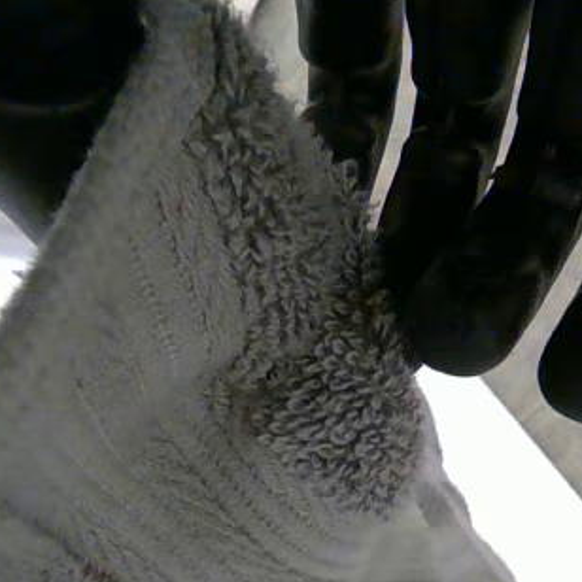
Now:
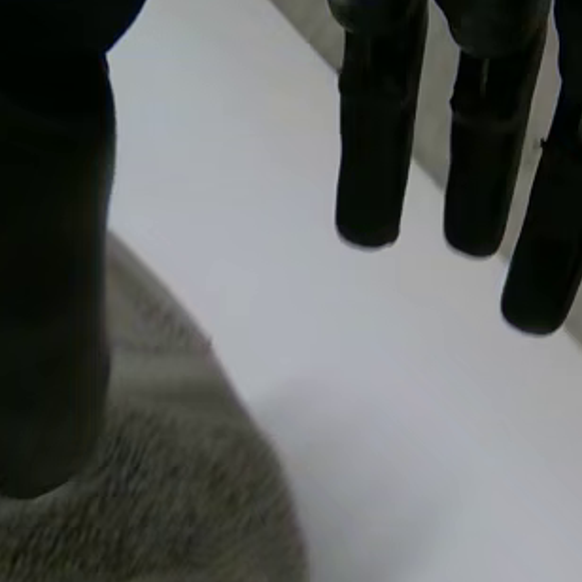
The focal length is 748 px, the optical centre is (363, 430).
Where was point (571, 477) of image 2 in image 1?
out of view
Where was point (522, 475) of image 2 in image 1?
out of view
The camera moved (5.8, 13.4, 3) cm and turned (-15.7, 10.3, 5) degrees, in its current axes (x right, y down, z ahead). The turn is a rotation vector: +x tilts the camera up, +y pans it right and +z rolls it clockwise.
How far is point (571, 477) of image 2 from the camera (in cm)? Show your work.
Same point in image 1: out of view, so can't triangulate
Estimated depth ≈ 50.4 cm
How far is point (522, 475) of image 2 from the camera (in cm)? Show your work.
Same point in image 1: out of view, so can't triangulate
Estimated depth ≈ 47.9 cm
